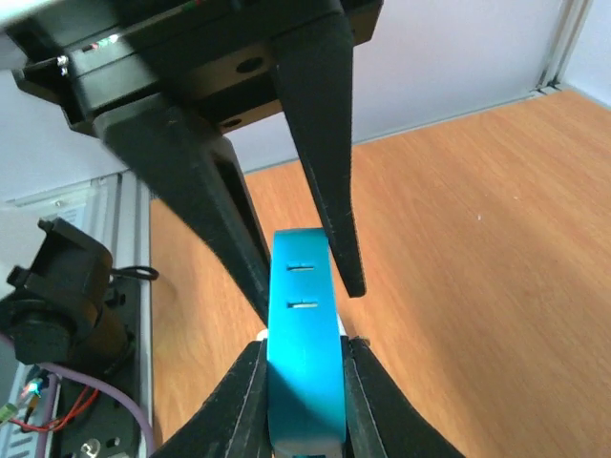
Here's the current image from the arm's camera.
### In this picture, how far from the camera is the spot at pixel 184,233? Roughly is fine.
485 mm

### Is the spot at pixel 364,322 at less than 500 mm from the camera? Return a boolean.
true

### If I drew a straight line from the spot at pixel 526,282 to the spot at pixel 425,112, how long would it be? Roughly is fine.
385 mm

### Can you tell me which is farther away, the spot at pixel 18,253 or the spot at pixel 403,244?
the spot at pixel 403,244

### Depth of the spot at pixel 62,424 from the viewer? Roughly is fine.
313 mm

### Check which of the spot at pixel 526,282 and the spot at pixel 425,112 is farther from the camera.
the spot at pixel 425,112

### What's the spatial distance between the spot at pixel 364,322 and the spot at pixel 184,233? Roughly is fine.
257 mm

